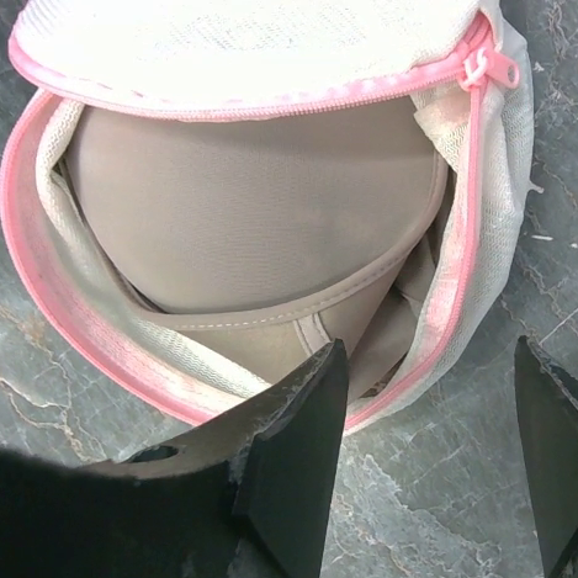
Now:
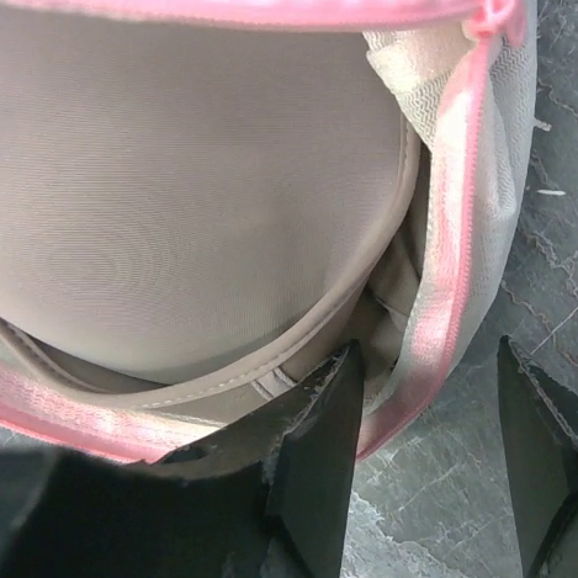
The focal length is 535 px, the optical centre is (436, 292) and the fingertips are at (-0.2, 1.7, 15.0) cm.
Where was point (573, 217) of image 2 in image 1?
[558, 257]
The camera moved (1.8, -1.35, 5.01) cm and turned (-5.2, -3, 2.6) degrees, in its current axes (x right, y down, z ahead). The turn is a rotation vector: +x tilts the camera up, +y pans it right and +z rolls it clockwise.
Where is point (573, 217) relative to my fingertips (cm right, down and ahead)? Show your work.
Same point in image 1: (558, 257)
Lens distortion: small
Corrected for the turn = (558, 257) rotated by (5.2, 3, -2.6) degrees = (586, 201)
Shift in y = 201 − 217 = -16 px
Pixels from centre = 201 − 292 = -91 px
Depth = (focal length × move down − pixels from centre × move ahead) ÷ shift = (535 × (-1.35) − (-91) × 5.01) ÷ (-16) = (-722.25 − (-455.91)) ÷ (-16) = -266.34 ÷ (-16) = 16.6 cm
Right of the camera = (x − centre x) × depth ÷ focal length = (573 − 436) × 16.6 ÷ 535 = 4.3 cm
Down from the camera = (y − centre y) × depth ÷ focal length = (217 − 292) × 16.6 ÷ 535 = -2.3 cm
From the fingertips = (right, down, depth) − fingertips = (4.3, -2.3, 16.6) − (-0.2, 1.7, 15.0) = (4.5, -4.0, 1.6) cm
Would closing now pinch that exact spot? no
